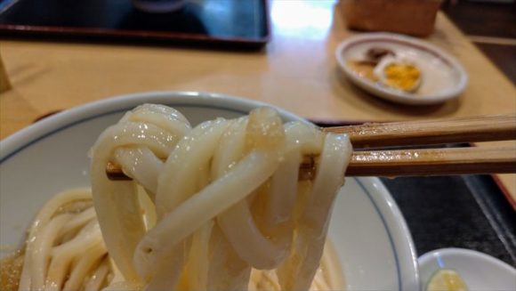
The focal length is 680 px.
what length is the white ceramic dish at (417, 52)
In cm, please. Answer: 12.8 cm
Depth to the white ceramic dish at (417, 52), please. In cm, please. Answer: 66.7 cm
